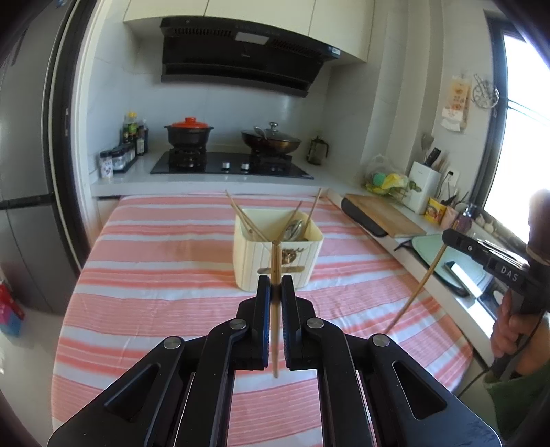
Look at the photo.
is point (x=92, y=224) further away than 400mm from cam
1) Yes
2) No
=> 1) Yes
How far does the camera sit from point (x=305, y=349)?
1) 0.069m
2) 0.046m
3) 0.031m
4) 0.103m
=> 1) 0.069m
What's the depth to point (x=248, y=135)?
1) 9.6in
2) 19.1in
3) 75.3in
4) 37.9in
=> 4) 37.9in
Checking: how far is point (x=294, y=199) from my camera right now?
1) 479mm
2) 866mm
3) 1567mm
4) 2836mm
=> 2) 866mm
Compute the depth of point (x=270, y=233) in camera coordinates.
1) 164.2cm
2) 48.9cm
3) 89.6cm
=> 2) 48.9cm
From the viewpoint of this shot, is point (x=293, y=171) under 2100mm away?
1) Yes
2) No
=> 1) Yes
